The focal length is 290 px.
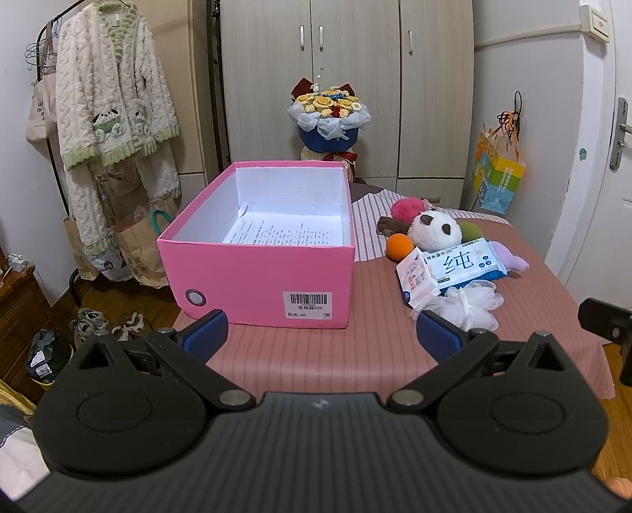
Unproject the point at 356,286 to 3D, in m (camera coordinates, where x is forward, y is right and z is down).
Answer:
(0.389, 0.049, 0.057)

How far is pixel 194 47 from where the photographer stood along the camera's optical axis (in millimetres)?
1002

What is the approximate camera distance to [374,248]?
1.551 feet

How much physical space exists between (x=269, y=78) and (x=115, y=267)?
1.077m

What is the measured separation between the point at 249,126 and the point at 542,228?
1117mm

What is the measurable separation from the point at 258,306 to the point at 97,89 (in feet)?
3.218

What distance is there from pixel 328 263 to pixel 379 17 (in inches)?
43.90

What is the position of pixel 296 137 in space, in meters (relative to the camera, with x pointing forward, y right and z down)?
(1.133, -0.093, -0.425)

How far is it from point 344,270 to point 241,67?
3.424 ft

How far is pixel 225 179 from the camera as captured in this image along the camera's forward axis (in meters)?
0.476

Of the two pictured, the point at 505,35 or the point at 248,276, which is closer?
the point at 248,276

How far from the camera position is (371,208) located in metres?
0.579

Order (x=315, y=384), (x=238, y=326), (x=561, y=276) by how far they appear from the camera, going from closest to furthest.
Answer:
(x=315, y=384) → (x=238, y=326) → (x=561, y=276)

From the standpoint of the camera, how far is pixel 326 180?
520 millimetres

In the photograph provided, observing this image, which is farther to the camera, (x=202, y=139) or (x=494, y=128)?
(x=202, y=139)

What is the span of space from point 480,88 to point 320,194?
1052mm

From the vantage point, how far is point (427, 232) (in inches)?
16.52

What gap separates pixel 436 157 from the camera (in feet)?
3.943

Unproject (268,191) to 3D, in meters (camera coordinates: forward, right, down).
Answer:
(0.541, -0.094, -0.097)

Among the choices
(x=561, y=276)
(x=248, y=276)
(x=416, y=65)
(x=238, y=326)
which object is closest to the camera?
(x=248, y=276)

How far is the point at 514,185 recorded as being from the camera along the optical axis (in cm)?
79.4

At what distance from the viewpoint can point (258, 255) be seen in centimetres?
27.2

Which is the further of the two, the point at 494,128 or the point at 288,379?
the point at 494,128
